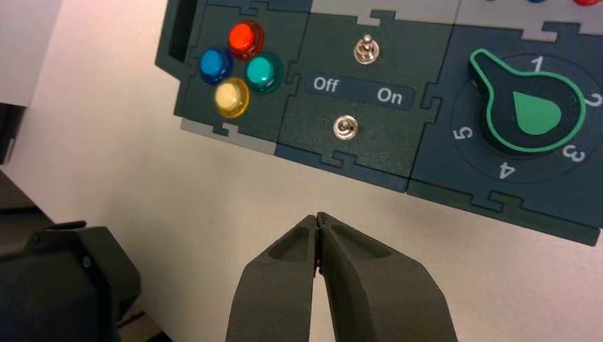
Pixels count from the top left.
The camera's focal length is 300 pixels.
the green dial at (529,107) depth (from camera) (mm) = 156
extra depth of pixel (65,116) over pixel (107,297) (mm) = 211
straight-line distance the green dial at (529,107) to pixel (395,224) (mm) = 154
